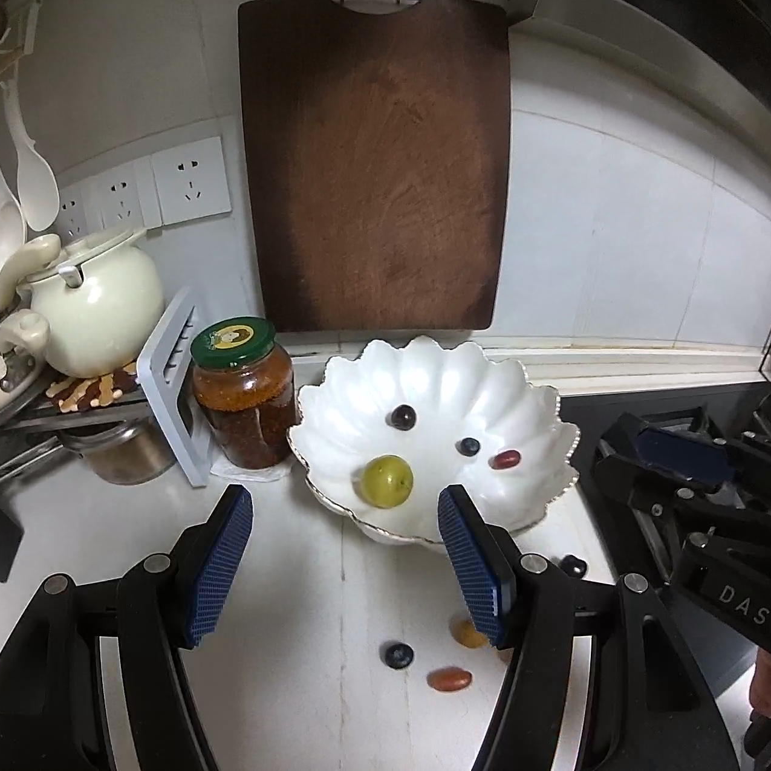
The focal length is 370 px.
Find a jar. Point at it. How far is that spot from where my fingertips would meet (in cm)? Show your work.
Where the fingertips would meet: at (344, 492), depth ≈ 13.1 cm
Jar: at (243, 384), depth ≈ 32.4 cm
Ahead = object depth − fingertip depth = 32.4 − 13.1 = 19.3 cm
Right of the fingertips ≈ -9.0 cm
Down from the fingertips ≈ -4.5 cm
Straight-line distance = √(ahead² + right² + down²) = √(19.3² + (-9.0)² + (-4.5)²) = 21.8 cm
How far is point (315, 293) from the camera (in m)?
0.399
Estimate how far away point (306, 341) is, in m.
0.474
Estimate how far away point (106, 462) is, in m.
0.347
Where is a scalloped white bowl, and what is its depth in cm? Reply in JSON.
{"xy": [461, 395], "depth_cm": 44.6}
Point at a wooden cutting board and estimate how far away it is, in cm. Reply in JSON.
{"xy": [377, 122], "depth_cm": 28.4}
